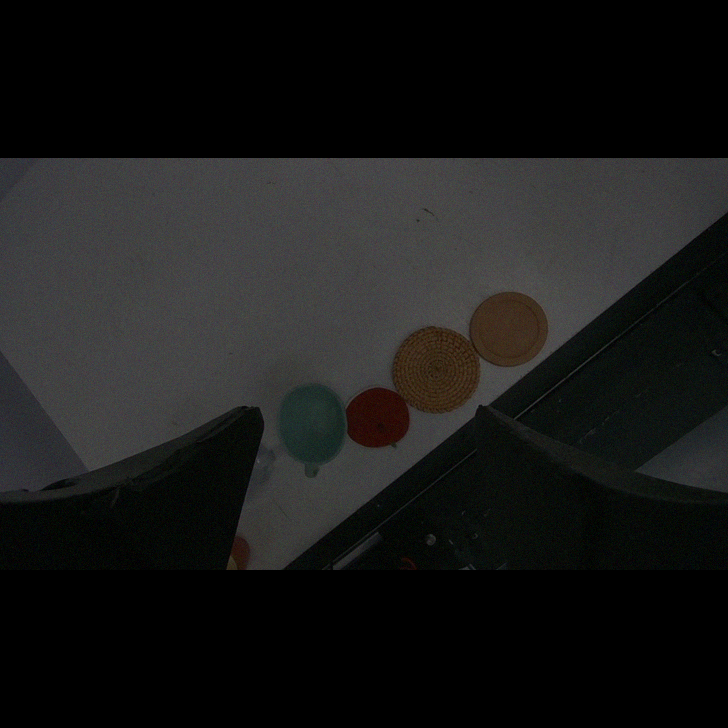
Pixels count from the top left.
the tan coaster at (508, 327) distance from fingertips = 35.4 centimetres.
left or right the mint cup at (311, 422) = Left.
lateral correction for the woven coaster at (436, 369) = Right.
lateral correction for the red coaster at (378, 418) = Right.
